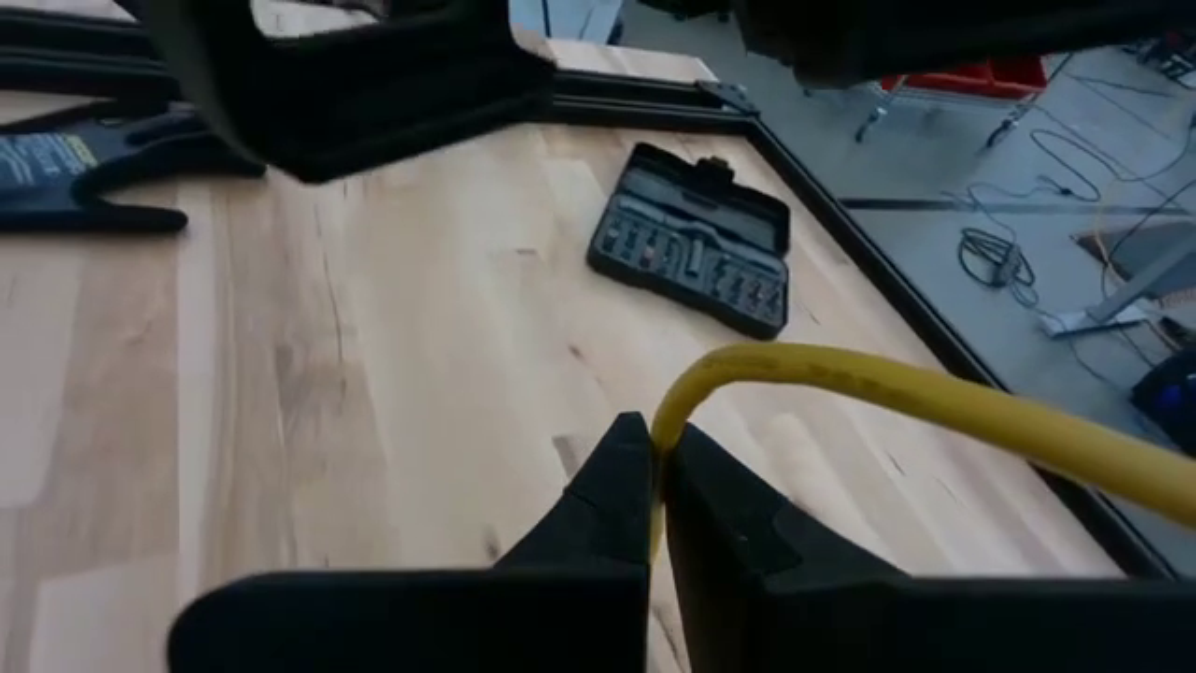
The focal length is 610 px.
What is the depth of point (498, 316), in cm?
38.9
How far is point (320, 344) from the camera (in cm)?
33.5
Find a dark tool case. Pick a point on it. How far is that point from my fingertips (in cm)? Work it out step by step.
Where the fingertips would meet: at (659, 442), depth ≈ 10.9 cm
Dark tool case: at (692, 234), depth ≈ 48.0 cm
Ahead = object depth − fingertip depth = 48.0 − 10.9 = 37.1 cm
Right of the fingertips ≈ 6.2 cm
Down from the fingertips ≈ -10.2 cm
Distance = √(ahead² + right² + down²) = √(37.1² + 6.2² + (-10.2)²) = 39.0 cm
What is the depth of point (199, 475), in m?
0.271
